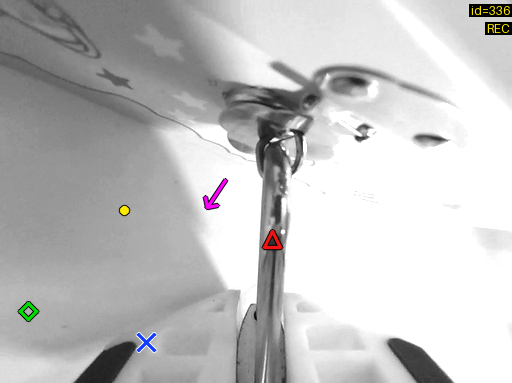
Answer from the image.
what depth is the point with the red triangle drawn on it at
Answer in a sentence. The camera is 6.2cm from the point with the red triangle drawn on it.
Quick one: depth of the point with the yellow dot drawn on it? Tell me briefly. Around 8.1cm.
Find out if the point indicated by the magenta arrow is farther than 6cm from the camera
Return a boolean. true
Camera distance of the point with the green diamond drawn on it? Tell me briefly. Approximately 7.1cm.
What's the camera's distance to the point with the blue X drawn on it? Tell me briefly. Roughly 6.4cm from the viewpoint.
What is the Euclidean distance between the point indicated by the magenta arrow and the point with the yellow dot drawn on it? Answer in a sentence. It's about 2.3cm.
